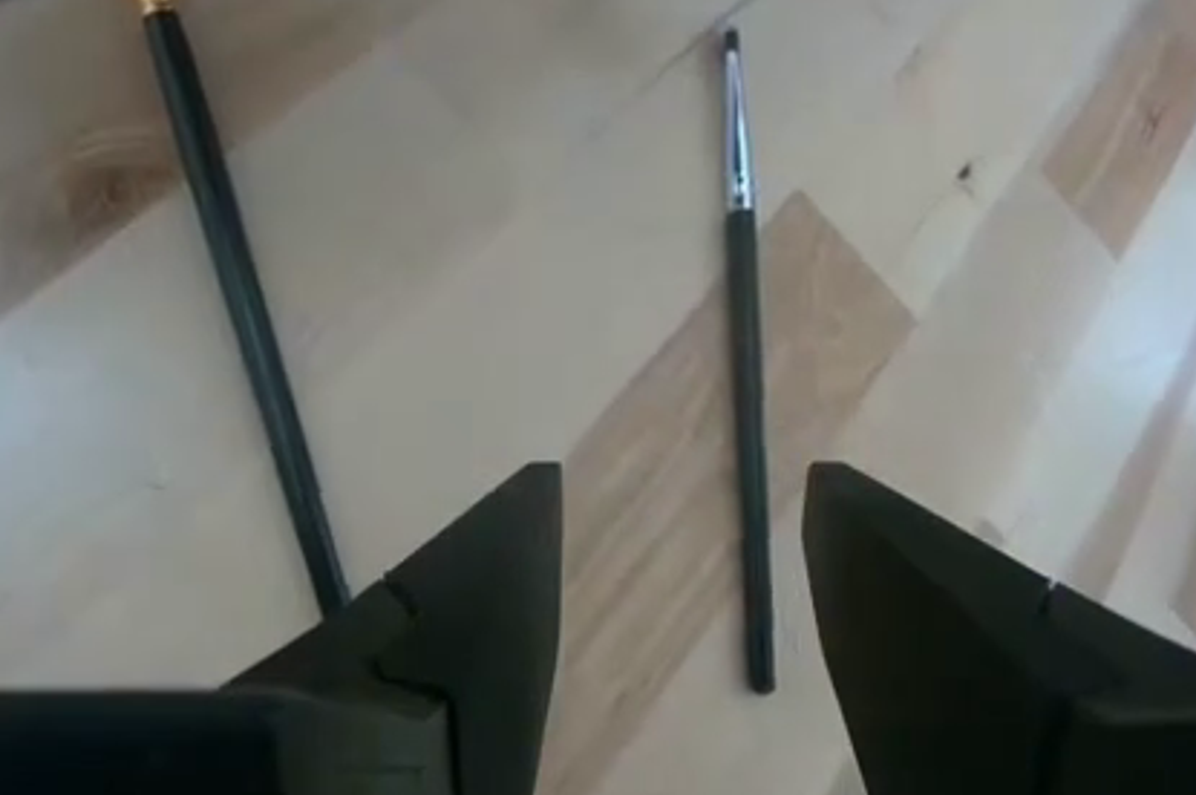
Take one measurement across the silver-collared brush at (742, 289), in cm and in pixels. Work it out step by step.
Real size ≈ 15.7 cm
Endpoints: (732, 27), (759, 691)
Apparent size = √((759 − 732)² + (691 − 27)²) = 665 px
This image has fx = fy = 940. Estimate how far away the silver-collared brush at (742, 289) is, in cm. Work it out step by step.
Depth = focal length × real size / apparent size = 940 × 15.7 / 665 = 22.2 cm
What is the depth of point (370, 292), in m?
0.18
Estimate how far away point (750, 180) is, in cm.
22.6
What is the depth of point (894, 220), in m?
0.24
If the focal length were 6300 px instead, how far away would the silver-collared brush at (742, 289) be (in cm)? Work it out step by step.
Depth = focal length × real size / apparent size = 6300 × 15.7 / 665 = 148.7 cm
